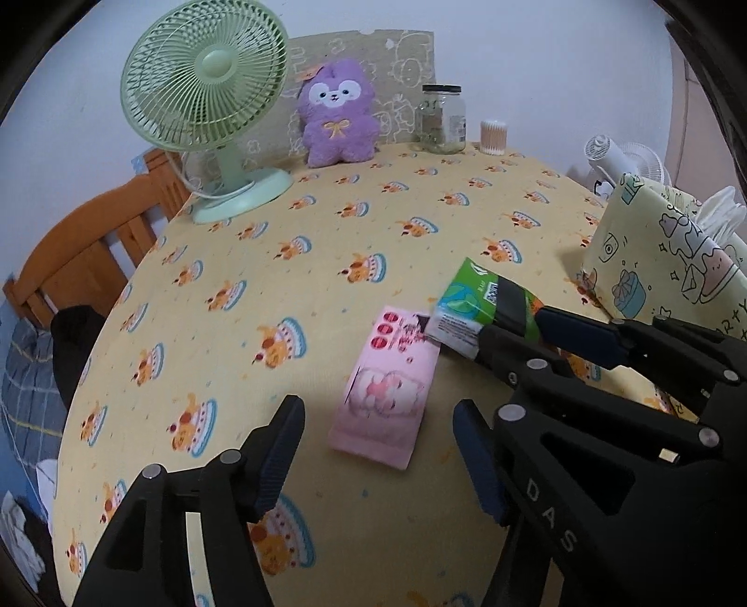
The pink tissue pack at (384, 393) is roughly 4.1 cm across.
